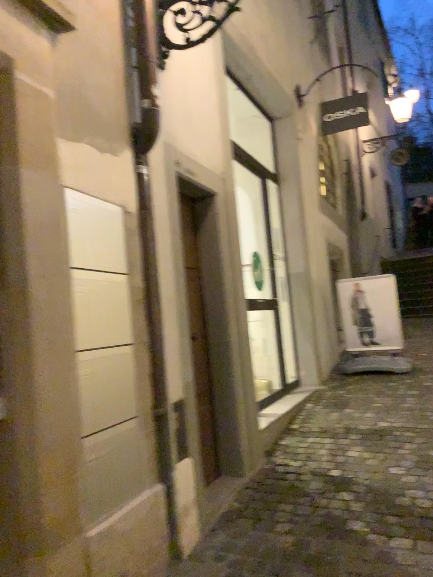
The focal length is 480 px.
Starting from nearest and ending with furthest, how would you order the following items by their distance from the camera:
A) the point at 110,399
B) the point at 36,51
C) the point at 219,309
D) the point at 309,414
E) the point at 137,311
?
the point at 36,51 → the point at 110,399 → the point at 137,311 → the point at 219,309 → the point at 309,414

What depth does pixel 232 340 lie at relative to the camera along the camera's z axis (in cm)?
331

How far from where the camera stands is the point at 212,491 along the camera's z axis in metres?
2.87

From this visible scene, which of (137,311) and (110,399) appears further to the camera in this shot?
(137,311)

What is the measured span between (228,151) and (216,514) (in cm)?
239

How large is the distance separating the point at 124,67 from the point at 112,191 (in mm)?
687

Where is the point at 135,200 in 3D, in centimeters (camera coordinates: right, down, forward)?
(-38, -39, 228)

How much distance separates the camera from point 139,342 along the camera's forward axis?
7.21ft

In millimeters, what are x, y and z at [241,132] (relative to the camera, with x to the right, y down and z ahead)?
(257, -1488, 4785)

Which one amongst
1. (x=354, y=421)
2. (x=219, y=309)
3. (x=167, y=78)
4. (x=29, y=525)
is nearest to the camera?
(x=29, y=525)

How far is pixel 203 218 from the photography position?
3.31 m

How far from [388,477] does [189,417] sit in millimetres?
1334

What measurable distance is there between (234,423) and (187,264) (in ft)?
3.78

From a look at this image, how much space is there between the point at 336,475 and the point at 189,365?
1224 millimetres

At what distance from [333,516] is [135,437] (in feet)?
3.96

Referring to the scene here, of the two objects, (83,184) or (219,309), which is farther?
(219,309)

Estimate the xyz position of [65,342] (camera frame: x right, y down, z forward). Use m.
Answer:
(-0.54, 0.22, 1.71)

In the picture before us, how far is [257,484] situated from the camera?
3.01 meters

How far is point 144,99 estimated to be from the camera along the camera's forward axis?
7.88ft

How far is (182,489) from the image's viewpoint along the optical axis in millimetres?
2320

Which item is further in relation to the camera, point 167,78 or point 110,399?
point 167,78

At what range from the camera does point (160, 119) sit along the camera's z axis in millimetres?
2564

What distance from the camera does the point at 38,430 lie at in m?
1.58
